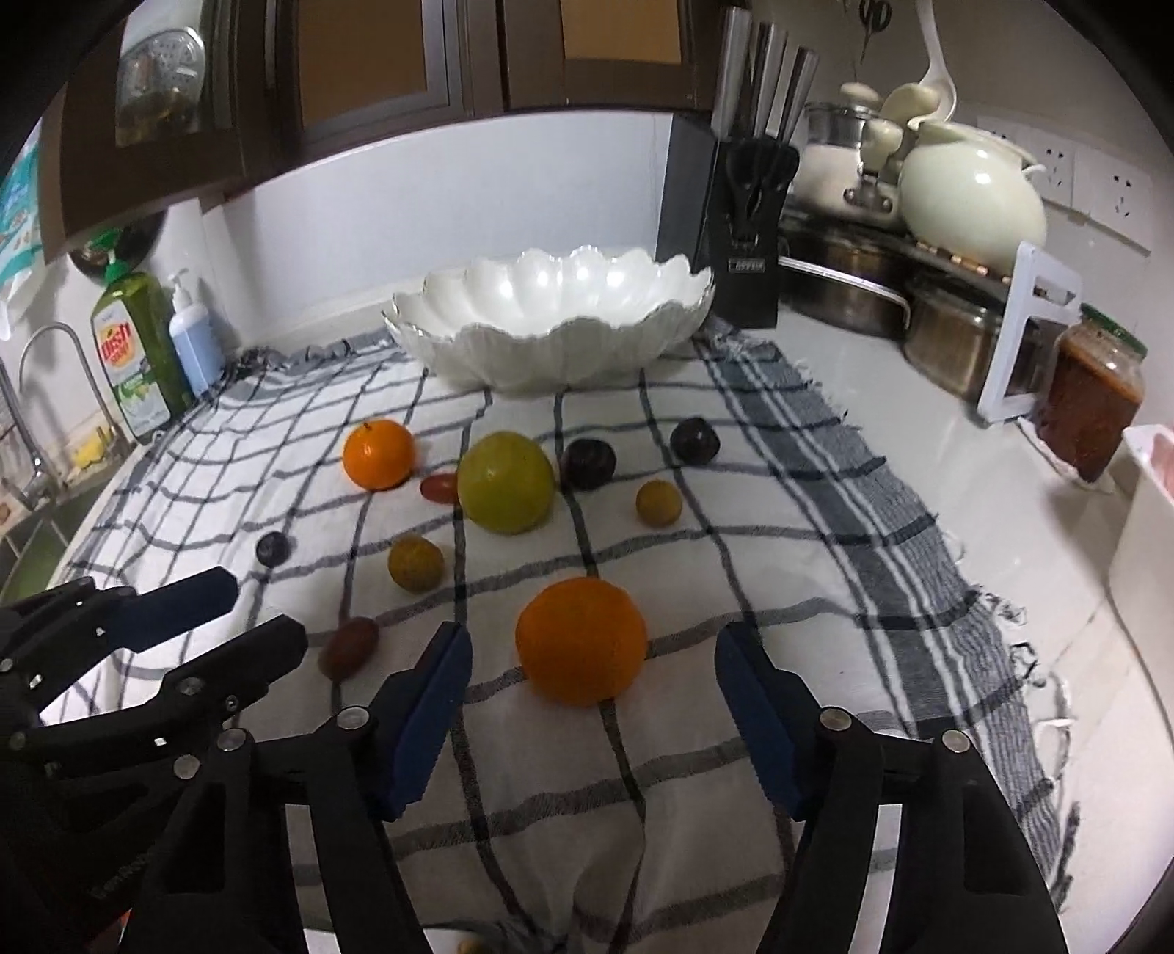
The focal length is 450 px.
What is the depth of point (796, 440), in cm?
26.7
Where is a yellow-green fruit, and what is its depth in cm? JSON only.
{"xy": [503, 475], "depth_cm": 20.0}
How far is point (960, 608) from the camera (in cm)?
15.8
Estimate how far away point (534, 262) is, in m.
0.451
